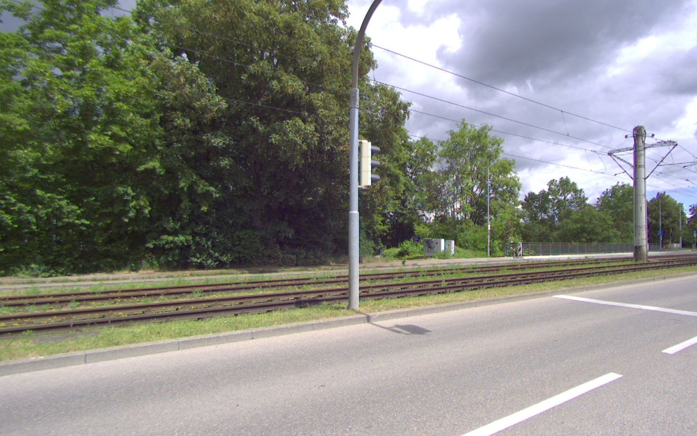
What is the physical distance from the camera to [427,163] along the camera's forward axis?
48136 mm

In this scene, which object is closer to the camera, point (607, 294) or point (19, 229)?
point (607, 294)

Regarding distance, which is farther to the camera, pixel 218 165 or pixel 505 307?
pixel 218 165

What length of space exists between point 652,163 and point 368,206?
18659mm

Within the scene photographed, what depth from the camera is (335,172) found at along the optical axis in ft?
87.2

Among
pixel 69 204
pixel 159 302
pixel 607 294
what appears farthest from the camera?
pixel 69 204

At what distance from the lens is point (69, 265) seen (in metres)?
20.0

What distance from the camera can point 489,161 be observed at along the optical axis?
4226cm

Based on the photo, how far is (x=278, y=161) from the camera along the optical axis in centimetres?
2140

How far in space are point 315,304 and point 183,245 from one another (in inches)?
569

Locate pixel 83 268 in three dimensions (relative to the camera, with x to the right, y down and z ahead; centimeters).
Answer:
(-1183, 217, 1886)

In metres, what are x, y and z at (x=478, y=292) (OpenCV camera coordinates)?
(2.93, 1.63, 9.64)

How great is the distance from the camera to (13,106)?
16153 mm

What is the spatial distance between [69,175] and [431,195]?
29471 mm

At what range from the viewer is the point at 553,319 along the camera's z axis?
7.27 m

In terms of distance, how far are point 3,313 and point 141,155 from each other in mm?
11988

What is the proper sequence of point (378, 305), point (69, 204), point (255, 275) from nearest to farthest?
1. point (378, 305)
2. point (255, 275)
3. point (69, 204)

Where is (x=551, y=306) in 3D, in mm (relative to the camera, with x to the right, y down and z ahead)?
(4120, 1727, 8669)

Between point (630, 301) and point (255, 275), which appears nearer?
point (630, 301)

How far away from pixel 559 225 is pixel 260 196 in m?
60.5

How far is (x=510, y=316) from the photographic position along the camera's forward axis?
24.5 feet

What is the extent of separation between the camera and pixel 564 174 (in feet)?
223

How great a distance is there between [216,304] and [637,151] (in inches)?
1167
